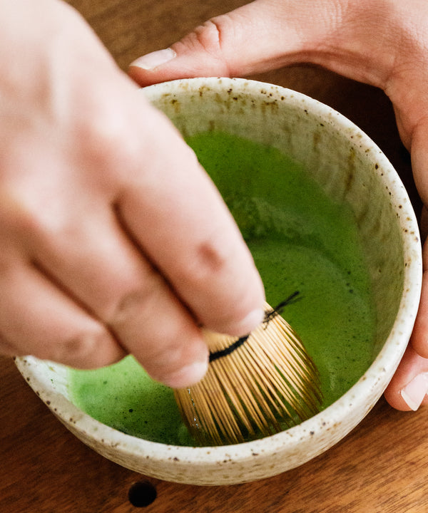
What is the distance between the camera and the speckled glaze bowl located at [384, 258]?
Options: 49.7 cm | 27.8 cm | 15.6 cm
Answer: 27.8 cm
Work out which of the black thread on whisk and the bowl rim is closer to the camera.
Options: the bowl rim | the black thread on whisk
Answer: the bowl rim
is the surface at [426, 226] nearer to camera compared to the surface at [96, 171]
Options: No | Yes
Answer: No
What is the distance between the camera and the surface at [156, 197]?
Options: 18.4 cm | 10.8 cm
Answer: 18.4 cm
How far is the surface at [37, 277] from where the picture was taken?
Options: 18.9 cm | 37.0 cm | 72.4 cm
Answer: 18.9 cm
how far between the black thread on whisk located at [265, 322] and the bowl rim located at [343, 402]
Options: 7.6 cm | 12.3 cm | 4.6 cm | 2.9 cm
Answer: 4.6 cm
What is the true 3D distance from the speckled glaze bowl located at [384, 258] to the surface at [37, 277]?
Options: 7.1 cm | 3.9 cm | 12.9 cm
Answer: 12.9 cm
